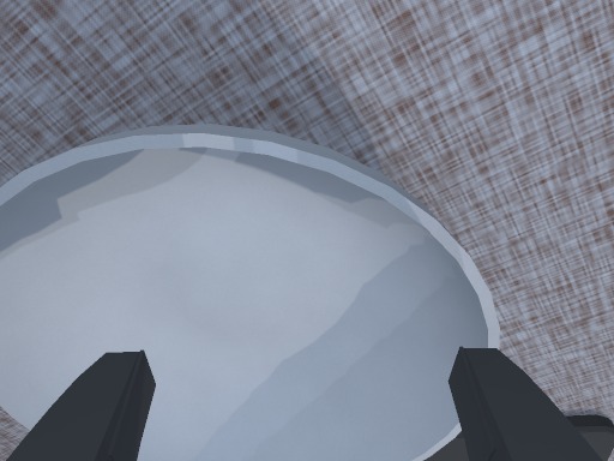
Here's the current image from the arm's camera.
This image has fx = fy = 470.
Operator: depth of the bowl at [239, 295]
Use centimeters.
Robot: The bowl at [239, 295] sits about 17.3 cm away.
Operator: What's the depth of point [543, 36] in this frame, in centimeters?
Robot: The camera is 12.1 cm from point [543, 36].
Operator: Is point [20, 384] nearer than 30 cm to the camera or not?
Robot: Yes.
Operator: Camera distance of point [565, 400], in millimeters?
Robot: Around 212 mm.
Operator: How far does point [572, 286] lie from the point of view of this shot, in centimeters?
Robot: About 17.1 cm from the camera.
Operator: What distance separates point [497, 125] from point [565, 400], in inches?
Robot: approx 5.7 in
